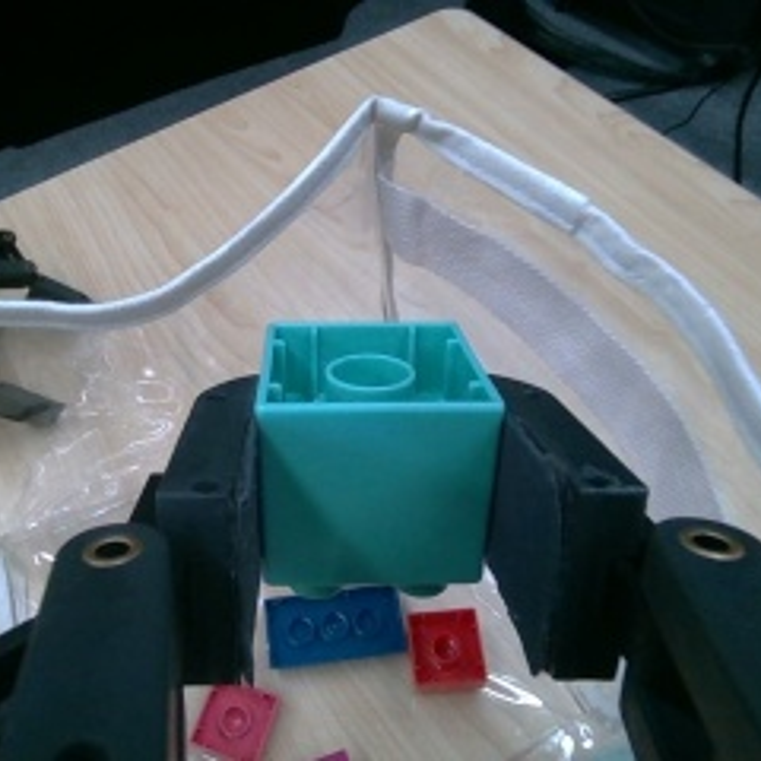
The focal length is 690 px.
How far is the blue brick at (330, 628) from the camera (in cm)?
32.2
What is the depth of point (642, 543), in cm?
7.3
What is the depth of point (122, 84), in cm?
139.5
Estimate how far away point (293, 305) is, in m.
0.446
